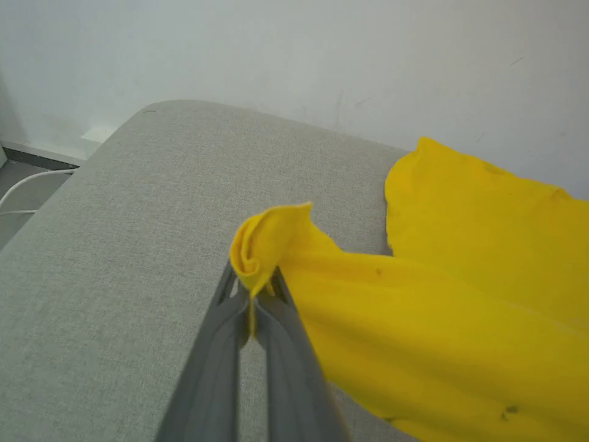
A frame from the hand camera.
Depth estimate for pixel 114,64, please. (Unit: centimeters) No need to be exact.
54 centimeters
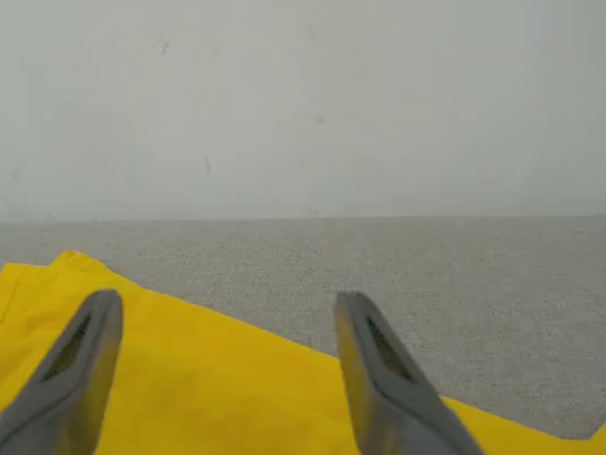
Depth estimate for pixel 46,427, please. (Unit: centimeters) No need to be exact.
7 centimeters
